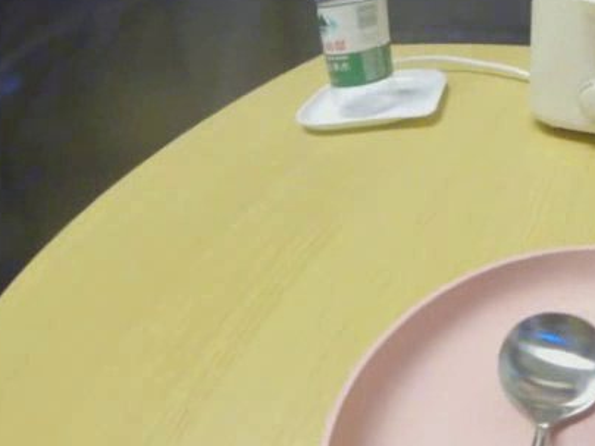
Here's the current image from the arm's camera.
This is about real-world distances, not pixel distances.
<question>So how far is the point at (397, 276) from the point at (388, 200)?</question>
<answer>83 millimetres</answer>
<question>Give me the depth of the point at (249, 304).</question>
<answer>280 millimetres</answer>
<question>Report the depth value at the point at (184, 260).</question>
<answer>348 millimetres</answer>
<question>Depth reading at the point at (304, 31)?</question>
<answer>851 millimetres</answer>
